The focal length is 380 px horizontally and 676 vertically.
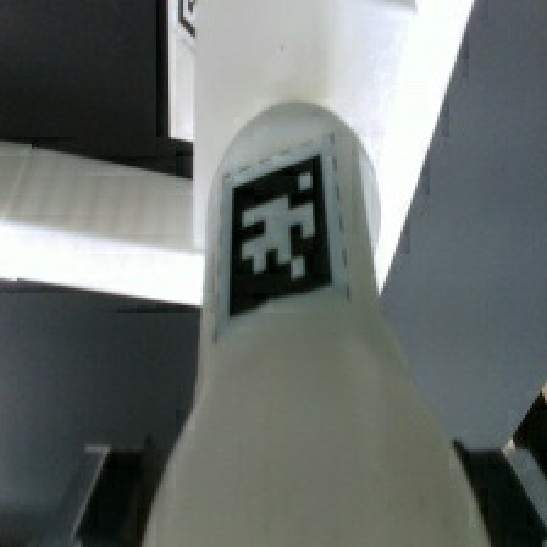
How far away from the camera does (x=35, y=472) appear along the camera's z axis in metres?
0.299

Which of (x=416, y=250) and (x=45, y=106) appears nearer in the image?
(x=45, y=106)

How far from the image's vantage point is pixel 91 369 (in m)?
0.253

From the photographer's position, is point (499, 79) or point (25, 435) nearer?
point (499, 79)

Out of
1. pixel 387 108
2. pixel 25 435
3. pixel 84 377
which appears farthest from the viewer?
pixel 25 435

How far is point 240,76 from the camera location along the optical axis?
106 millimetres

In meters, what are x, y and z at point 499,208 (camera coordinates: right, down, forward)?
(0.123, -0.019, 0.215)

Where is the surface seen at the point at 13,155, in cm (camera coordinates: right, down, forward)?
(-12.2, -3.0, 17.8)

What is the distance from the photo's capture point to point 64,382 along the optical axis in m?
0.256

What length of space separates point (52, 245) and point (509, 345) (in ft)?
0.908

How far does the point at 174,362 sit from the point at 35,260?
0.099 m

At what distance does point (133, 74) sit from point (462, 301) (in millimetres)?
204

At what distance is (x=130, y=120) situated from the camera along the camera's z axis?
0.592 feet

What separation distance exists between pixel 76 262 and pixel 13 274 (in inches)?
1.18

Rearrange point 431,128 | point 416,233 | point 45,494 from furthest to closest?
point 45,494
point 416,233
point 431,128

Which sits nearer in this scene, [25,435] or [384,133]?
[384,133]

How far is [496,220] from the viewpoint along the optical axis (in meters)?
0.218

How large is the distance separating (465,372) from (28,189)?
0.272 metres

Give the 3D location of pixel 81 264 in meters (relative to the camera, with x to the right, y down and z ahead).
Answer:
(-0.087, -0.001, 0.173)

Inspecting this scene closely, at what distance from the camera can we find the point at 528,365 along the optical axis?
0.906 feet

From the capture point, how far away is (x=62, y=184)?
176 mm

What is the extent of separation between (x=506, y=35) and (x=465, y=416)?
0.180 metres

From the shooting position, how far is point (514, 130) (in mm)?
194
